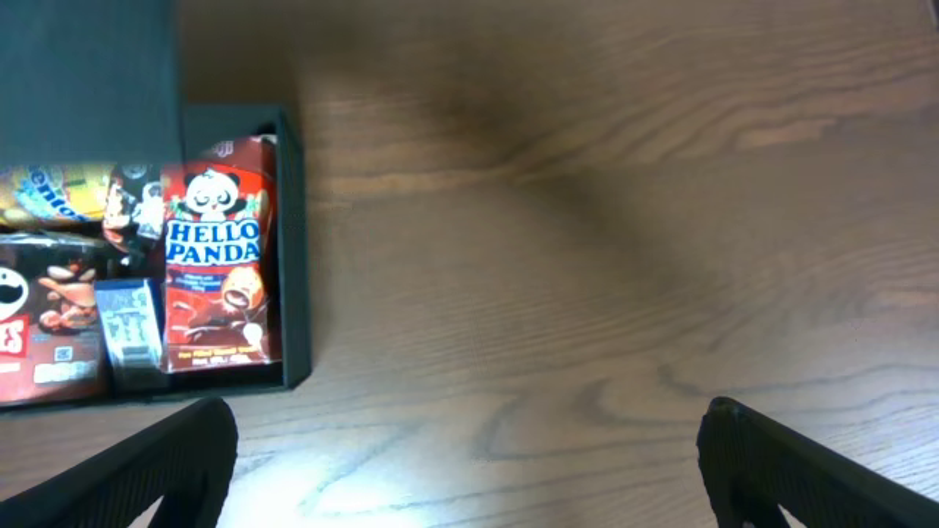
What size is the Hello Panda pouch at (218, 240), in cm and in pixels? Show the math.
Actual size: about 14.2 cm
Opposite edges: (216, 145), (222, 366)
Size in the image = sqrt((222 - 216)^2 + (366 - 145)^2) = 221 px
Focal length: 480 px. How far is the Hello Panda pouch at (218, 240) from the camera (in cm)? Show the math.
Distance = focal length * actual size / size in the image = 480 * 14.2 / 221 = 30.8 cm
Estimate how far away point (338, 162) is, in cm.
39.0
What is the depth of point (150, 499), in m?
0.074
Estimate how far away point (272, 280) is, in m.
0.312
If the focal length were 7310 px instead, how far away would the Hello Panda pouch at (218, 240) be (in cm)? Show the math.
Distance = focal length * actual size / size in the image = 7310 * 14.2 / 221 = 469.7 cm
